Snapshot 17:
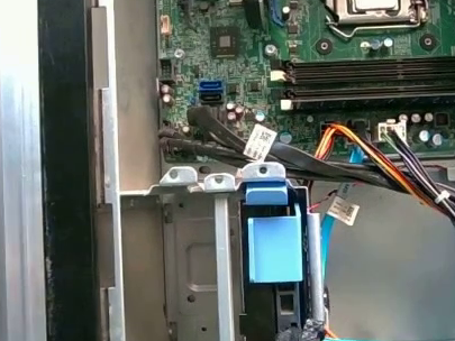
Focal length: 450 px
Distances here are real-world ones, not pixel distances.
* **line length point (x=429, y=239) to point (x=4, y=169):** 0.33 m.
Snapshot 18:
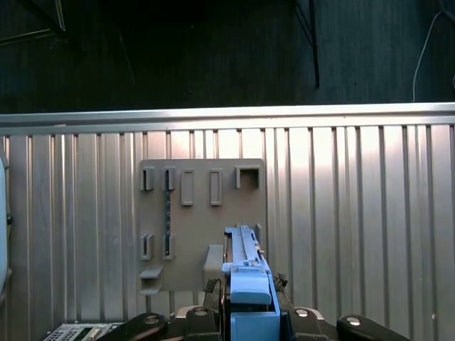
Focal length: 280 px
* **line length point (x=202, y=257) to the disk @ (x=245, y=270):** 0.34 m.
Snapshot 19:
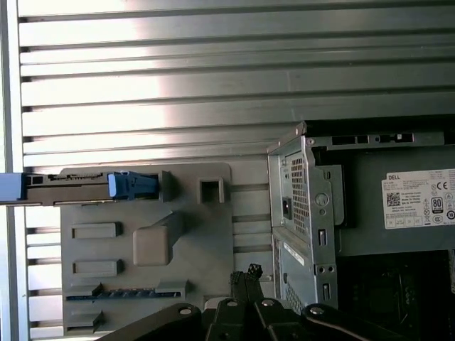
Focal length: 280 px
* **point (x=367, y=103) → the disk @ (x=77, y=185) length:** 0.35 m.
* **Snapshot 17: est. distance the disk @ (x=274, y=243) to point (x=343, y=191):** 0.11 m.
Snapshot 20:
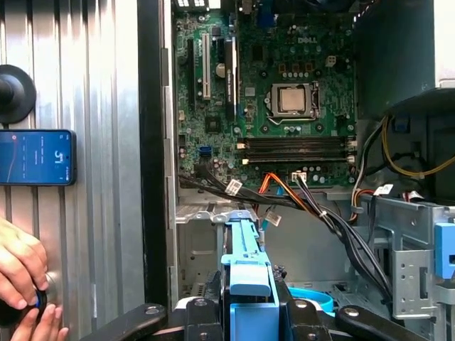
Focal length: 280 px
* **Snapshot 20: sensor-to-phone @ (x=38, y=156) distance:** 0.39 m.
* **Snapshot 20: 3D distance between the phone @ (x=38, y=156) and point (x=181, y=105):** 0.21 m.
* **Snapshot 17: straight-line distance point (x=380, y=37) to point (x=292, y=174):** 0.13 m.
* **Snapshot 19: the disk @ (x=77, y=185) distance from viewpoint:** 0.21 m.
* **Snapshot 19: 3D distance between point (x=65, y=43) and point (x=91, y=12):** 0.05 m.
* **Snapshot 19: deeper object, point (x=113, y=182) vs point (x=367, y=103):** Point (x=367, y=103).
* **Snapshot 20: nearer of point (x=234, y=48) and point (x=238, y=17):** Point (x=234, y=48).
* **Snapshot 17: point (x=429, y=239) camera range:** 0.32 m.
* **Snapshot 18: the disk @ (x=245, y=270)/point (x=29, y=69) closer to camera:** The disk @ (x=245, y=270).
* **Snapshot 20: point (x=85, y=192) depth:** 0.40 m.
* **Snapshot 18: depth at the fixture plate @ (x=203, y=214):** 0.46 m.
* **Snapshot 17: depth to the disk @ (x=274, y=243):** 0.18 m.
